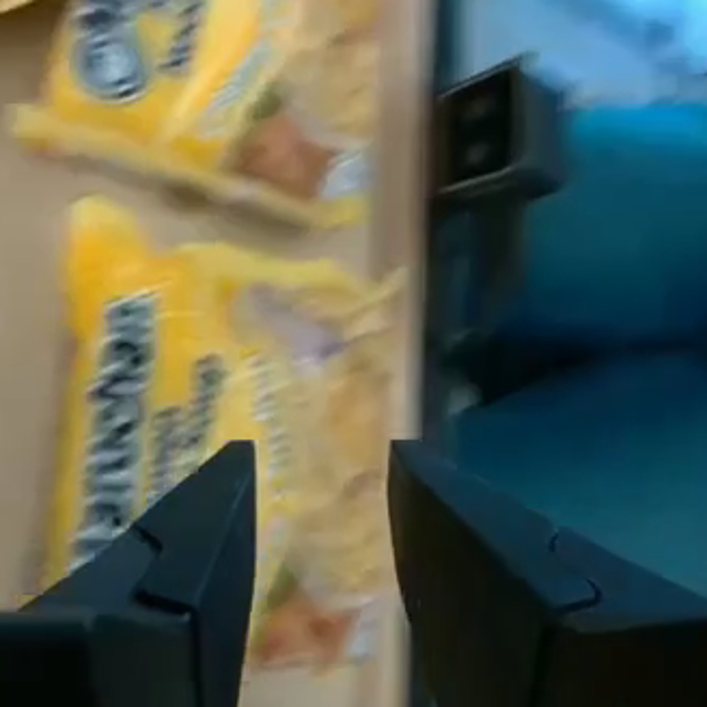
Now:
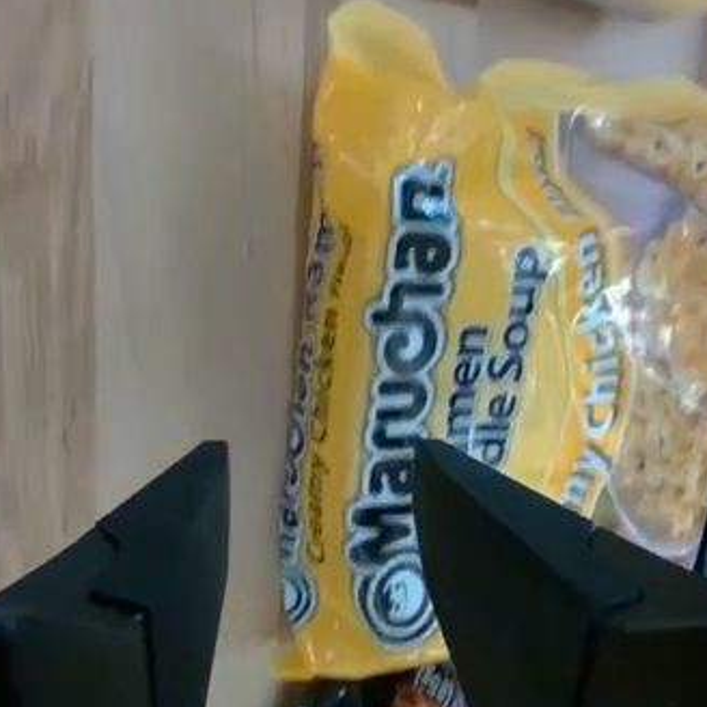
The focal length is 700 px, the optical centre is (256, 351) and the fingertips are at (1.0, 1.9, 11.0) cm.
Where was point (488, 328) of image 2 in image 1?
[178, 410]
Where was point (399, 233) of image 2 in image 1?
[112, 339]
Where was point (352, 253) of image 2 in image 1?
[78, 354]
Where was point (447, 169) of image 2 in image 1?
[150, 302]
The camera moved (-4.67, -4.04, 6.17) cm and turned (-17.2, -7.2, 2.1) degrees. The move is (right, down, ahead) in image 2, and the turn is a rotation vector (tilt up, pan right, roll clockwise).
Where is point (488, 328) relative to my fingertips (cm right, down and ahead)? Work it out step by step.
In image 1: (178, 410)
Lens distortion: small
Corrected for the turn = (178, 410) rotated by (17.2, 7.2, -2.1) degrees = (265, 199)
Shift in x = 265 - 488 = -223 px
Pixels from centre = 265 - 256 = 9 px
Depth = (focal length * move right - pixels from centre * move ahead) / shift = (700 * (-4.67) - 9 * 6.17) / (-223) = (-3269 - 55.53) / (-223) = -3324.53 / (-223) = 14.9 cm
Right of the camera = (x - centre x) * depth / focal length = (488 - 256) * 14.9 / 700 = 4.9 cm
Down from the camera = (y - centre y) * depth / focal length = (328 - 351) * 14.9 / 700 = -0.5 cm
Offset = (right, down, depth) - fingertips = (4.9, -0.5, 14.9) - (1.0, 1.9, 11.0) = (3.9, -2.4, 3.9) cm
Is that point where the fingertips would close? no
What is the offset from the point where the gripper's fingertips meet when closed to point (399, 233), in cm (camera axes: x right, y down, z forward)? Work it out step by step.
In image 1: (112, 339)
Lens distortion: small
Corrected for the turn = (112, 339) rotated by (17.2, 7.2, -2.1) degrees = (193, 127)
Shift in x = 193 - 399 = -206 px
Pixels from centre = 193 - 256 = -63 px
Depth = (focal length * move right - pixels from centre * move ahead) / shift = (700 * (-4.67) - (-63) * 6.17) / (-206) = (-3269 - (-388.71)) / (-206) = -2880.29 / (-206) = 14.0 cm
Right of the camera = (x - centre x) * depth / focal length = (399 - 256) * 14.0 / 700 = 2.9 cm
Down from the camera = (y - centre y) * depth / focal length = (233 - 351) * 14.0 / 700 = -2.4 cm
Offset = (right, down, depth) - fingertips = (2.9, -2.4, 14.0) - (1.0, 1.9, 11.0) = (1.9, -4.3, 3.0) cm
Is that point where the fingertips would close? no
